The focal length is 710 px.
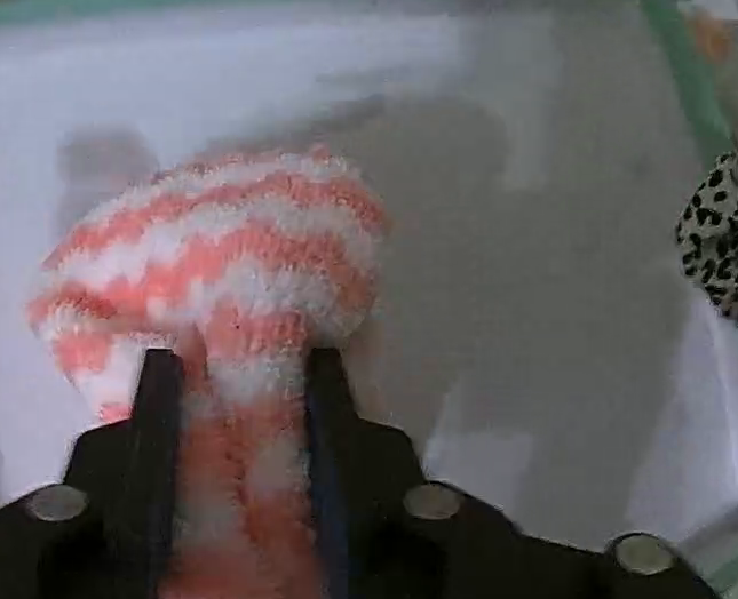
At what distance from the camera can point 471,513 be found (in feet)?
0.26

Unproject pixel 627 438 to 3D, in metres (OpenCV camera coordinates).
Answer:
(0.096, 0.053, 0.243)

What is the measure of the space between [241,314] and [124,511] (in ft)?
0.16

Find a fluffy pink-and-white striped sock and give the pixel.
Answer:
(216, 253)

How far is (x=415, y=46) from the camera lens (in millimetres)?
235

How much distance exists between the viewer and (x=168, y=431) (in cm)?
9.3

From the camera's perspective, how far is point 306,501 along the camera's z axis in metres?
0.11

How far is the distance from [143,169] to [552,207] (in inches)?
5.55

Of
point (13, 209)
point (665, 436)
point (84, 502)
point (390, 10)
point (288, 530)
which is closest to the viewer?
point (84, 502)

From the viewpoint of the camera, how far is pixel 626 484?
0.24 m

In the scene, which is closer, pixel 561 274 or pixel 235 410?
pixel 235 410

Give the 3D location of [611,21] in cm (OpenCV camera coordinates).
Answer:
(10.8, -11.2, 27.0)

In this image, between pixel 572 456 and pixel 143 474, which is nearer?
pixel 143 474

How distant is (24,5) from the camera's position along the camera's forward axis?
16.5 cm

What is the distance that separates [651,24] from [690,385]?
0.15 metres

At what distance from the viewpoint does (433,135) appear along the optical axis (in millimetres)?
232

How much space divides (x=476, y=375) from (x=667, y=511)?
0.339ft

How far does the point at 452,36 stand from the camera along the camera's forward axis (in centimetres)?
24.1
